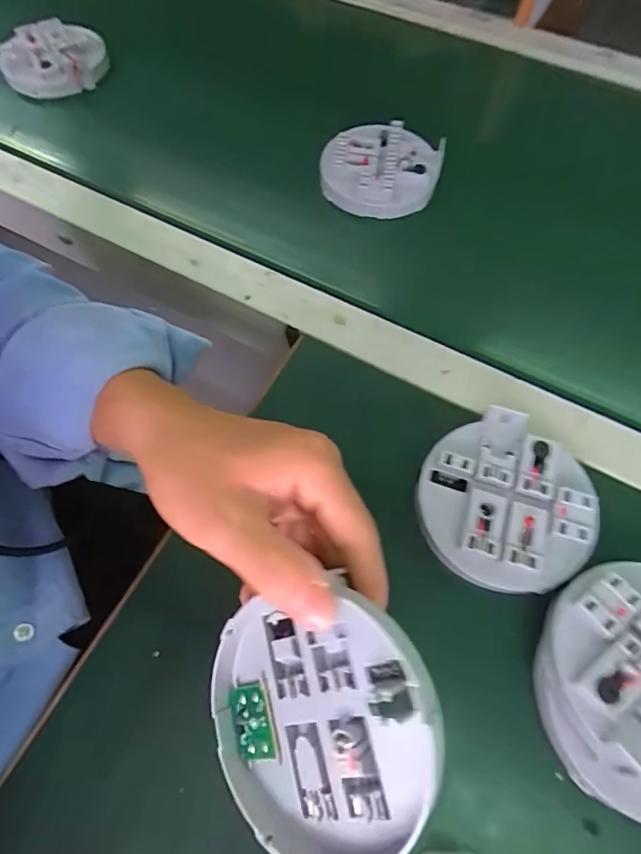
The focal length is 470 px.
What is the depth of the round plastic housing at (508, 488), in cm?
28.8
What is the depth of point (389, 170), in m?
0.407
